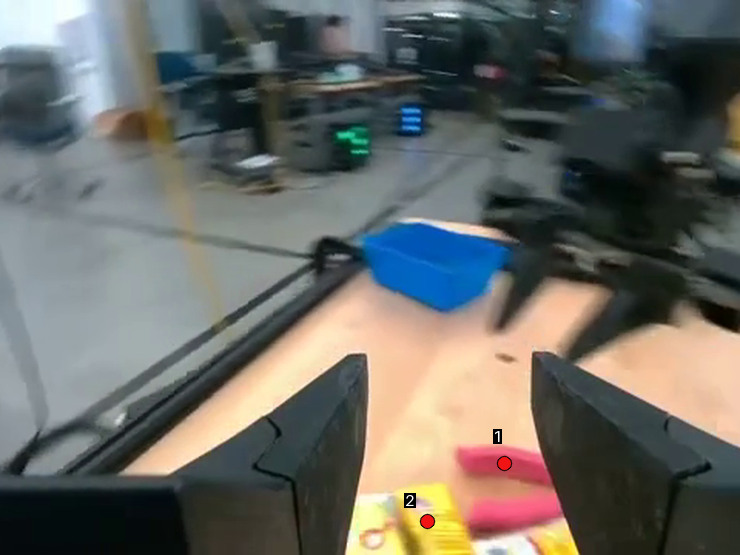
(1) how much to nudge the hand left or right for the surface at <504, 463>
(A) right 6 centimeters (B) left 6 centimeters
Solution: A
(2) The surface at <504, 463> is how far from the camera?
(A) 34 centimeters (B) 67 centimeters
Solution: A
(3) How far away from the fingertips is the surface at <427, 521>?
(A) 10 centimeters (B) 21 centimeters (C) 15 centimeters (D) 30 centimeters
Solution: B
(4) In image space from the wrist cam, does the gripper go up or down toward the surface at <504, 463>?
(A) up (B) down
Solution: B
